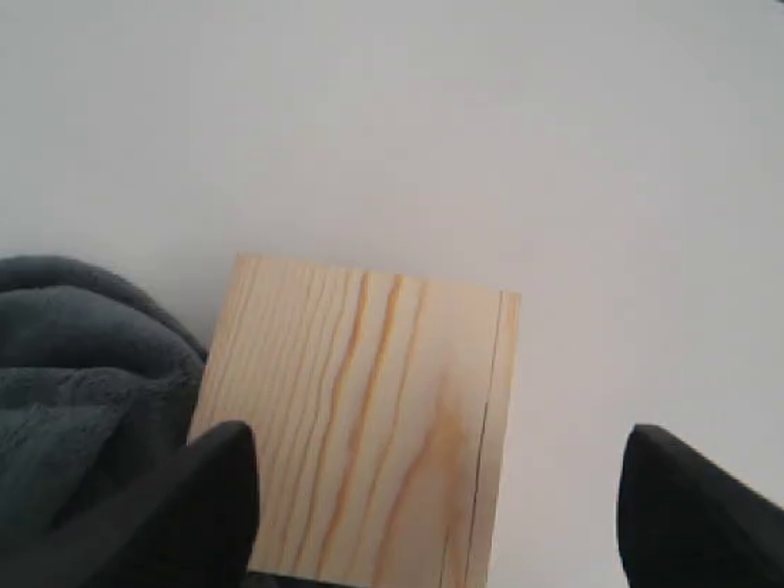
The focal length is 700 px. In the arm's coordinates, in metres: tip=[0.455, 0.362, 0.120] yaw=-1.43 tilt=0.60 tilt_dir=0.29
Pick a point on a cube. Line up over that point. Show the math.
Cube: pixel (361, 426)
Spot straight below the gripper: (450, 506)
Error right in the picture ≈ -0.022 m
Error up in the picture ≈ 0.017 m
Picture right, in the arm's axes = (cos(yaw), sin(yaw)) = (cos(-1.43), sin(-1.43)) = (0.140, -0.990)
Picture up, in the arm's axes = (-sin(yaw), cos(yaw)) = (0.990, 0.140)
Move = error right × picture right + error up × picture up = -0.022 × (0.140, -0.990) + 0.017 × (0.990, 0.140) = (0.014, 0.024) m
New position = tip + move = (0.455, 0.362) + (0.014, 0.024) = (0.469, 0.386) m
Length of the move = √(0.014² + 0.024²) = 0.028 m
Lined up before moving (within 0.02 m)? 0.028 ≥ 0.02, so no
